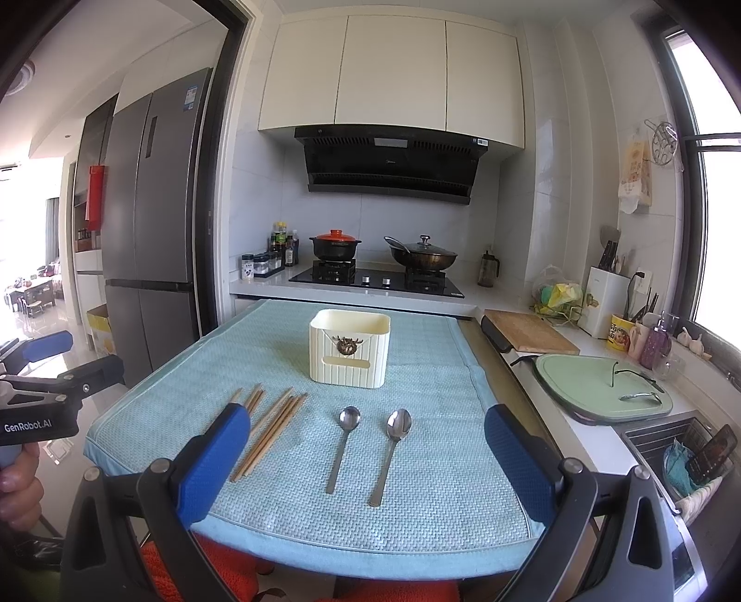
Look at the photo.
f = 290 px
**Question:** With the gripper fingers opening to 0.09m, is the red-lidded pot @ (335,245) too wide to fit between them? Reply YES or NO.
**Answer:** YES

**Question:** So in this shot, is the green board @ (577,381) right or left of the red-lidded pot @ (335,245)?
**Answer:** right

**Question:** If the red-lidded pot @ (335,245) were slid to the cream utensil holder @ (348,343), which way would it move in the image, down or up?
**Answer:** down

